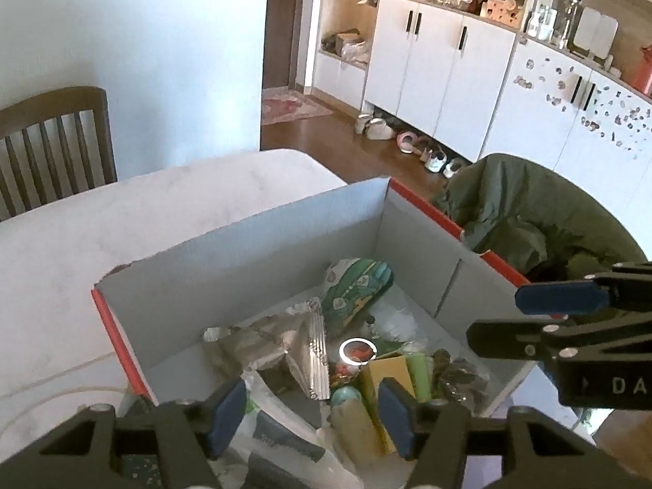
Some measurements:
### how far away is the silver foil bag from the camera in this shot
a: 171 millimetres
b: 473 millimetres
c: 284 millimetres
c: 284 millimetres

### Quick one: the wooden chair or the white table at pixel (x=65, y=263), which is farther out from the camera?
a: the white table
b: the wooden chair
b: the wooden chair

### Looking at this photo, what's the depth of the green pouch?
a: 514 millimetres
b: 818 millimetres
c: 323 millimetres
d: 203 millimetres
c: 323 millimetres

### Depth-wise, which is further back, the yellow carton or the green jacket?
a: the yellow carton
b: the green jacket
b: the green jacket

